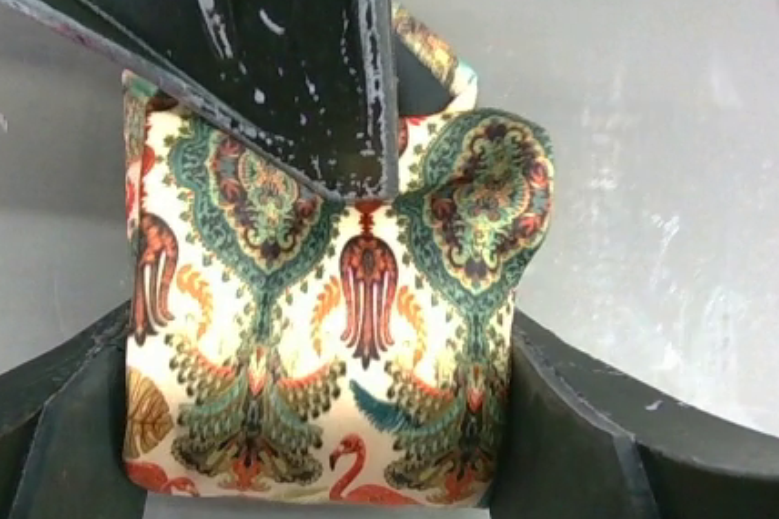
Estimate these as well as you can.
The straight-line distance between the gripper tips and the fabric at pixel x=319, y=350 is 4 cm.
